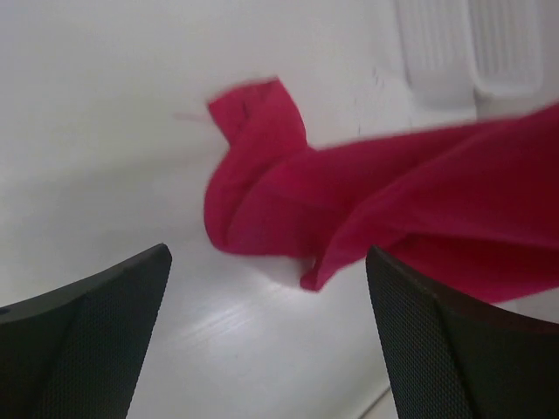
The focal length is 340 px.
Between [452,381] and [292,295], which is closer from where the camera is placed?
[452,381]

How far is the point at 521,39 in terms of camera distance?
563mm

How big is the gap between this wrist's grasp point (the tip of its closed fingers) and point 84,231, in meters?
0.164

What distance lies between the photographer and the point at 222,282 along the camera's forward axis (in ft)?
1.019

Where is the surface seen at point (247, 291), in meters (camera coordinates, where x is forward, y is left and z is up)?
(0.327, 0.030, -0.075)

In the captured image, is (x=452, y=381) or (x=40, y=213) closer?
(x=452, y=381)

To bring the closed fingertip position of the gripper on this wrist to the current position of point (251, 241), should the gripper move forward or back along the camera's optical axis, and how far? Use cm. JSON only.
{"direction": "forward", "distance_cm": 15.8}

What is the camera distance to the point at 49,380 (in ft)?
0.242

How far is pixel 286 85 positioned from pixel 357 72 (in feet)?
0.407

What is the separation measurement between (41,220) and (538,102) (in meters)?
0.741

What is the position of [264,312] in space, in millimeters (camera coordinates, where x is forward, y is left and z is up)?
(337, 15, -99)

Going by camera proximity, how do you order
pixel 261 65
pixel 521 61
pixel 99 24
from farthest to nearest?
pixel 521 61 > pixel 261 65 > pixel 99 24

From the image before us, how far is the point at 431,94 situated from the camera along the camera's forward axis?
1.623 ft

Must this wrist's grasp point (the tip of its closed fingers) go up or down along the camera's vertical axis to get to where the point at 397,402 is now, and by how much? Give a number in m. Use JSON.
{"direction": "down", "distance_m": 0.045}

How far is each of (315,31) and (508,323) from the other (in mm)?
394

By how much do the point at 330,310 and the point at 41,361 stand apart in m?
0.349

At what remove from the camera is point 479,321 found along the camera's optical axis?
0.071m

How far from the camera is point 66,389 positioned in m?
0.080

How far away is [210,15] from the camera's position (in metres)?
0.308

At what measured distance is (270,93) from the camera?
0.331 meters

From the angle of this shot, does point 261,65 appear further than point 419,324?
Yes

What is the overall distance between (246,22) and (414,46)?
27.1cm

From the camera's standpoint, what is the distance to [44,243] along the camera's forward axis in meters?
0.229

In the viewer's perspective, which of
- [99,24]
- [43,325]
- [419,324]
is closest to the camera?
[43,325]

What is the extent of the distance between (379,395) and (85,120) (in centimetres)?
45.4

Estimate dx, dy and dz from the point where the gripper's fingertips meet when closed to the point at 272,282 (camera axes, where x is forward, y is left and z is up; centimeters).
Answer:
(19.5, 0.1, -5.3)

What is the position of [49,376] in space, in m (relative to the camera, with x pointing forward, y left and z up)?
(0.074, 0.050, -0.036)
